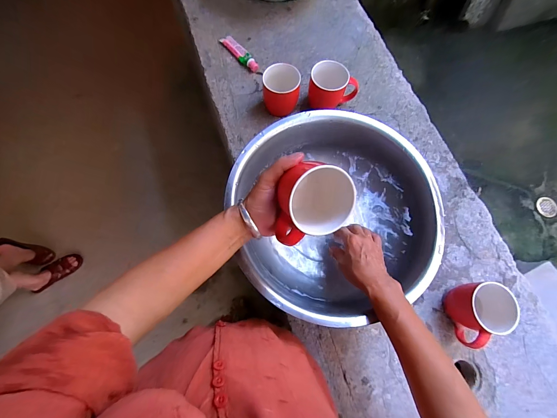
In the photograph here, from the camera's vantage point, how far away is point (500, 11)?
1754 millimetres

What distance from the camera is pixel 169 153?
5.842ft

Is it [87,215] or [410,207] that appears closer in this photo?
[410,207]

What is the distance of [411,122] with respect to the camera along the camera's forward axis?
2.087 ft

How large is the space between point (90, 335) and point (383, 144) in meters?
0.504

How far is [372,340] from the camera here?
0.490 meters

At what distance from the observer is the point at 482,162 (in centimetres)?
151.9

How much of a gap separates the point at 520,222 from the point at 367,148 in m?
1.473

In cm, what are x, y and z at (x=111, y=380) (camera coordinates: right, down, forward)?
(-14.4, 14.8, 23.2)

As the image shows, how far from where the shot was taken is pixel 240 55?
668mm

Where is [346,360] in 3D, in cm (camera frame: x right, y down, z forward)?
(11.9, 26.8, 47.6)

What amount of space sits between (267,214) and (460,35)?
2.354 m

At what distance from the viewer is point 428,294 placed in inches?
20.32

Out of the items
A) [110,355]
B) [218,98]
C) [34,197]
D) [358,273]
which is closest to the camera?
[110,355]

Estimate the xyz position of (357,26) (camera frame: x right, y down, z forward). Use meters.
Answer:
(0.213, -0.494, 0.730)

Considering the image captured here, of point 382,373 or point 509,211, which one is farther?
point 509,211

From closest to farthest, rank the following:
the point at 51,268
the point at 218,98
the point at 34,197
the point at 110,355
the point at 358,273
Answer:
the point at 110,355 < the point at 358,273 < the point at 218,98 < the point at 51,268 < the point at 34,197

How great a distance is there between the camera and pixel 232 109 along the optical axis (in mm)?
633

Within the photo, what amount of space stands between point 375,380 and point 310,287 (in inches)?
7.60

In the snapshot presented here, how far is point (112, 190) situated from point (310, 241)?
1498 millimetres

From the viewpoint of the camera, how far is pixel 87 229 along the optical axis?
141.9cm

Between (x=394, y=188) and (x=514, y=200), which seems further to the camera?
(x=514, y=200)

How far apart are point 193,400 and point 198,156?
1785mm
